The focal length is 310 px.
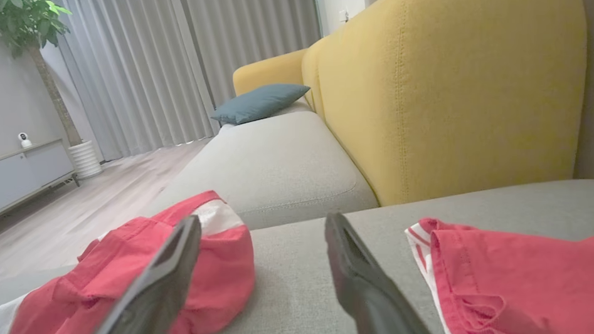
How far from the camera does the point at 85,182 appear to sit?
292.0cm

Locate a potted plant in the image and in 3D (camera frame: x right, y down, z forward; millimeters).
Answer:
(23, 11), at (-2468, -1430, 2587)

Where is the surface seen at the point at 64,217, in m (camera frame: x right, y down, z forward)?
(-1.629, 0.347, 1.950)

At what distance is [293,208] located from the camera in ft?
2.019

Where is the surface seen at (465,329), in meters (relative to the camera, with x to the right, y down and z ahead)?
(0.111, 0.107, 0.206)

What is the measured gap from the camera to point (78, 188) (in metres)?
2.702

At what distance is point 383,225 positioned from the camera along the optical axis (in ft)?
1.286

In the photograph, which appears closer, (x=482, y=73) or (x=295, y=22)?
(x=482, y=73)

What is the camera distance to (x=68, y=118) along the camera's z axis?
3.024 m

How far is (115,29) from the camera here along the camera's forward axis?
11.278ft

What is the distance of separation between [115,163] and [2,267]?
7.632 feet

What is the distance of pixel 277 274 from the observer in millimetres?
320

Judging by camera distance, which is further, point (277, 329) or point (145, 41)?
point (145, 41)

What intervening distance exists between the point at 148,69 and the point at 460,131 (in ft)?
12.525

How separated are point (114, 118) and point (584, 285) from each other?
435.2 centimetres

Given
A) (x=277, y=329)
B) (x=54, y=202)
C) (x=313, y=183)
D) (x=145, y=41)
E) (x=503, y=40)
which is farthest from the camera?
(x=145, y=41)

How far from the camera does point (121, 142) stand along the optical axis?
3.798 m

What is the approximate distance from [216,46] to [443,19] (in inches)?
137.45
